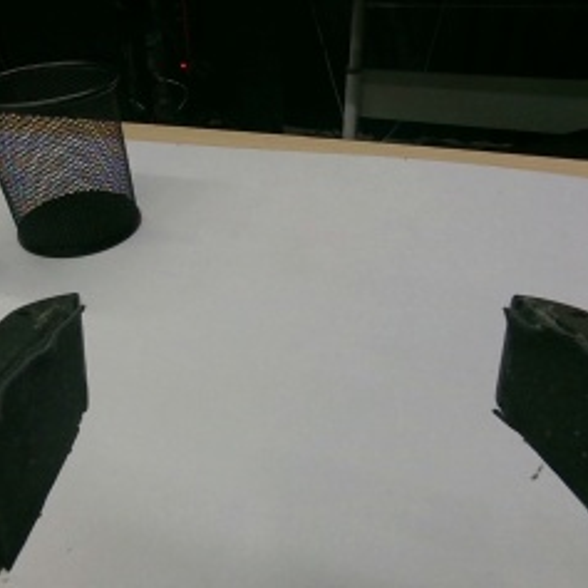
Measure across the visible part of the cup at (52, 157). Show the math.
Physical size ≈ 12.6 cm
Edges: (38, 66), (69, 257)
Size in the image = √((69 - 38)² + (257 - 66)²) = 193 px
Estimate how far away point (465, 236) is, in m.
0.341
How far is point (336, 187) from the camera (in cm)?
40.4
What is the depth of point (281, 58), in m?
1.793
